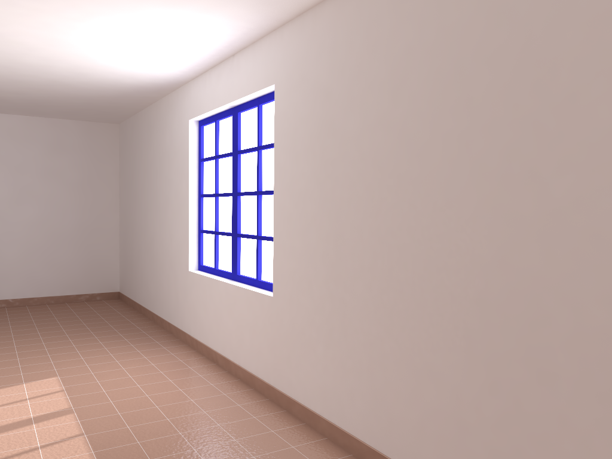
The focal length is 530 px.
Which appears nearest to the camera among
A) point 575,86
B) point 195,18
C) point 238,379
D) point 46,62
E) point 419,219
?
point 575,86

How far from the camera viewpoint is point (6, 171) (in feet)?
22.5

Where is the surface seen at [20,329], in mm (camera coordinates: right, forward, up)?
(-3055, 5661, -1063)

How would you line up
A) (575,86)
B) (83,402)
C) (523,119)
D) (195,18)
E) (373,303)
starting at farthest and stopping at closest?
(83,402) → (195,18) → (373,303) → (523,119) → (575,86)

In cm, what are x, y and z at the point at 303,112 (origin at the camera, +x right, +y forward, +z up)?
(-1, 323, 71)

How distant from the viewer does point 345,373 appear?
2886 millimetres

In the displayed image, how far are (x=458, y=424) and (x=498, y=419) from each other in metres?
0.22

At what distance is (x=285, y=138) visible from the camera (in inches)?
135

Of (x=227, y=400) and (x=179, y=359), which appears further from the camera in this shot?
(x=179, y=359)

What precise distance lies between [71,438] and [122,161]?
5.03m

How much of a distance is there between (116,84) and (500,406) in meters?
4.54

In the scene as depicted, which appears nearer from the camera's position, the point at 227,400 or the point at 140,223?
the point at 227,400

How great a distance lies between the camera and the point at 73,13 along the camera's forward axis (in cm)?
327

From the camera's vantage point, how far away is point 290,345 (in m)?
3.41

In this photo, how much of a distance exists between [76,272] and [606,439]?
6997 mm

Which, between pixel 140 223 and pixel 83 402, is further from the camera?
pixel 140 223

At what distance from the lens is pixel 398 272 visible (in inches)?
99.0

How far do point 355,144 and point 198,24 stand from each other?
4.78 feet

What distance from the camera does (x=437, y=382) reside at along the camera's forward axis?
230 cm

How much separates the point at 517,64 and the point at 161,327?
15.8 ft

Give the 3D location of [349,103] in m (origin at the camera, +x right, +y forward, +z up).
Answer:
(0.23, 2.83, 0.67)

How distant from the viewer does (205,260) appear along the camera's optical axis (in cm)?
515

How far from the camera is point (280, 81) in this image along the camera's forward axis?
11.4 ft
